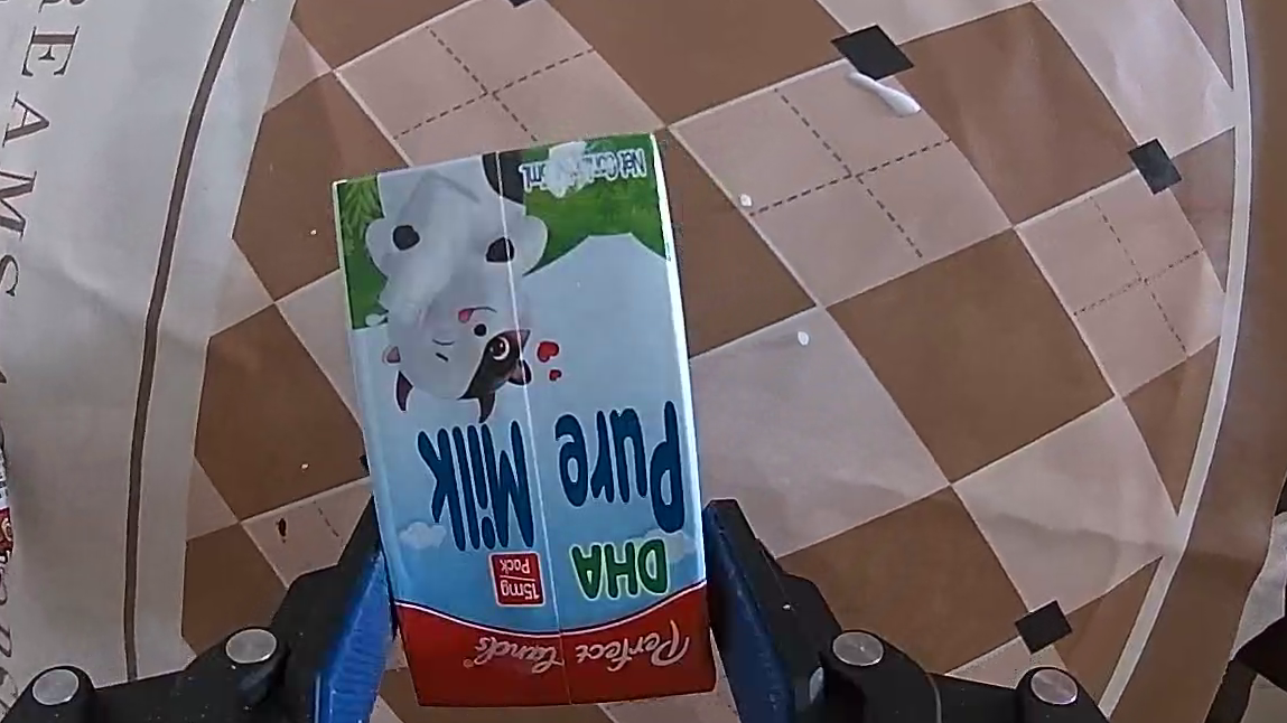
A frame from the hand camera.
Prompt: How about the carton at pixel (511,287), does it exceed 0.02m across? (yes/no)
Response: yes

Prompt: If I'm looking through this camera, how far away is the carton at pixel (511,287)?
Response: ~0.095m

